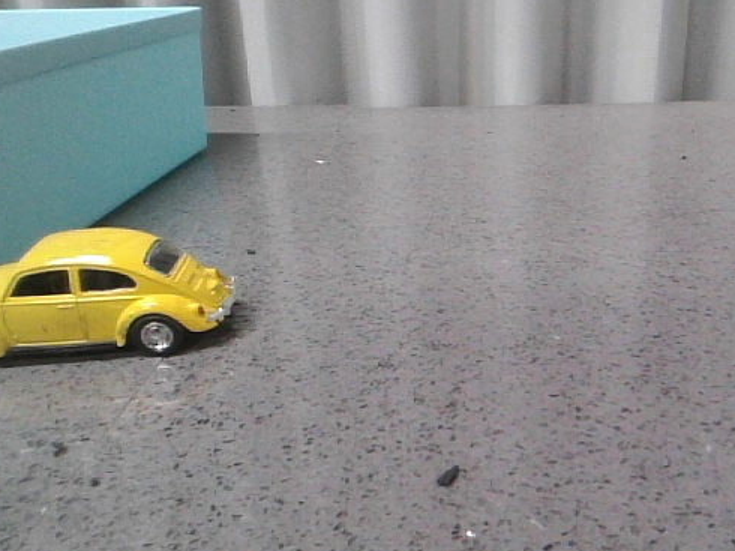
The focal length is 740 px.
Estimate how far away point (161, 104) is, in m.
0.48
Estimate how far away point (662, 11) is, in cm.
69.3
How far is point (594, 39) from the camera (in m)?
0.75
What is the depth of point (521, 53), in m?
0.70
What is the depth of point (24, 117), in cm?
34.1
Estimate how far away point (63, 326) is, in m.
0.27
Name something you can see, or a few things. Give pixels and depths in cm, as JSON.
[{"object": "grey pleated curtain", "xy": [293, 14], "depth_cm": 71.8}]
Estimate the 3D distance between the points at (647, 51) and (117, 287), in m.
0.57
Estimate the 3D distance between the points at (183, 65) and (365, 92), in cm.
25.2
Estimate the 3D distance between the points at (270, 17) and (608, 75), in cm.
33.2
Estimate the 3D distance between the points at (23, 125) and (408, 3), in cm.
43.0
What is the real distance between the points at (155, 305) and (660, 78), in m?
0.58
